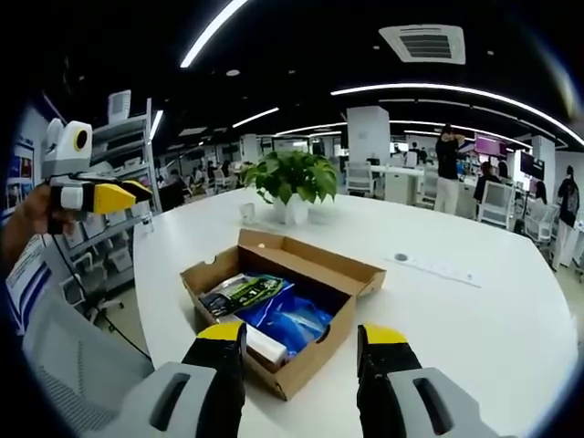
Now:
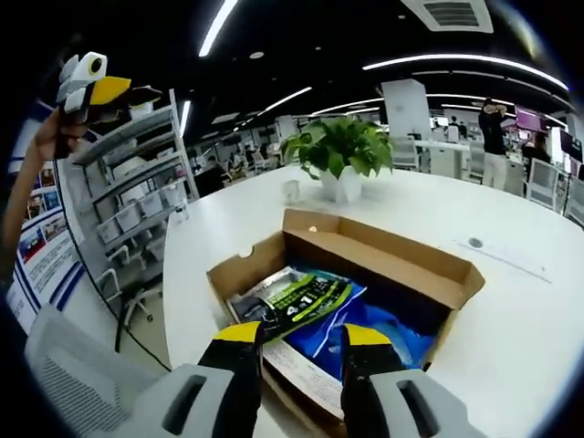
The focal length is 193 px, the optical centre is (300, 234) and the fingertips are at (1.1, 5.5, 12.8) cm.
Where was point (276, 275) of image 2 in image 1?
[231, 279]
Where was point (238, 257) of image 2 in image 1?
[204, 264]
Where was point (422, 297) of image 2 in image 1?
[332, 289]
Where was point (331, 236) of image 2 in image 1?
[275, 251]
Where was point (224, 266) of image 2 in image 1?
[193, 270]
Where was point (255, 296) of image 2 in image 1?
[216, 293]
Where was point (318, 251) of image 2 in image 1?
[264, 261]
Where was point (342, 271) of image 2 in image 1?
[279, 274]
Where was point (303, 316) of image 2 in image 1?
[250, 301]
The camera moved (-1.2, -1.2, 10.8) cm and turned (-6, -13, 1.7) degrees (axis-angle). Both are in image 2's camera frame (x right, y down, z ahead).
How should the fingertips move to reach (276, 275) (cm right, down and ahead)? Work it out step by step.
Same point in image 1: (231, 279)
Lens distortion: too large to triangulate
Estimated depth ≈ 31.8 cm
Right of the camera ≈ -4.1 cm
Down from the camera ≈ 6.8 cm
Offset = (right, down, depth) − fingertips = (-4.1, 6.8, 31.8) − (1.1, 5.5, 12.8) = (-5.2, 1.3, 19.0) cm
Between the fingers? no
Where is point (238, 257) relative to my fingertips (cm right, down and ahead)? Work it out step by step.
Same point in image 1: (204, 264)
Lens distortion: too large to triangulate
Estimated depth ≈ 29.9 cm
Right of the camera ≈ -9.9 cm
Down from the camera ≈ 3.7 cm
Offset = (right, down, depth) − fingertips = (-9.9, 3.7, 29.9) − (1.1, 5.5, 12.8) = (-11.0, -1.8, 17.1) cm
Between the fingers? no
